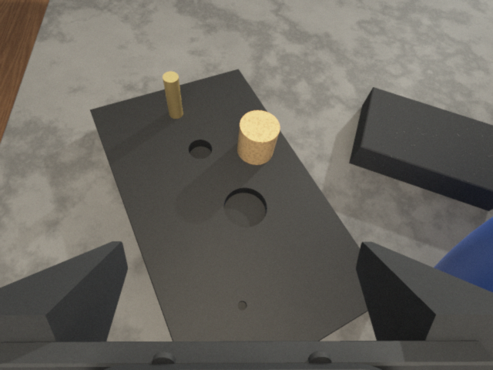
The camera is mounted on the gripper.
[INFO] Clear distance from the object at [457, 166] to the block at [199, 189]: 0.05 m
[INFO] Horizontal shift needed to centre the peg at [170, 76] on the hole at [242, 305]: 0.14 m
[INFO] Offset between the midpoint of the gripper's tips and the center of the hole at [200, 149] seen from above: 0.10 m
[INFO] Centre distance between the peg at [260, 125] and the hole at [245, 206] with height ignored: 0.05 m
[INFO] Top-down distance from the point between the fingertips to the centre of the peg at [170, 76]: 0.13 m
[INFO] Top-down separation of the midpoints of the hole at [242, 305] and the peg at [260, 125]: 0.11 m
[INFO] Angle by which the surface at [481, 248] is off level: 85°
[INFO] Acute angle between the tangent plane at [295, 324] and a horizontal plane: 0°
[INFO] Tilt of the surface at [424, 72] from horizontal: 0°
